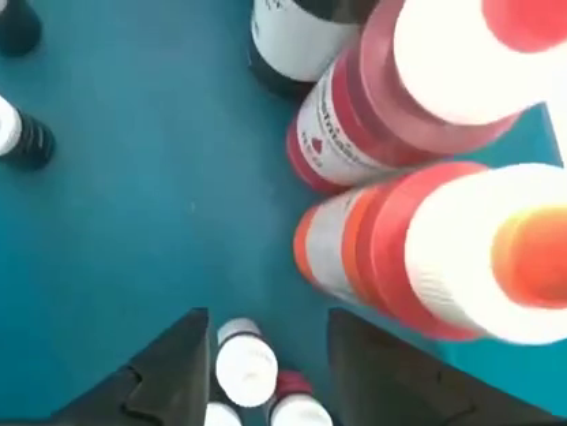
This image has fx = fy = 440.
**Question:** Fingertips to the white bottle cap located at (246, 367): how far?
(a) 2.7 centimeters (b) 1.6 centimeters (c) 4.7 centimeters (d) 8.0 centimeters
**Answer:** (b) 1.6 centimeters

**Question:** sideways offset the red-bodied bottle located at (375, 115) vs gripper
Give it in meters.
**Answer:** Right 0.018 meters.

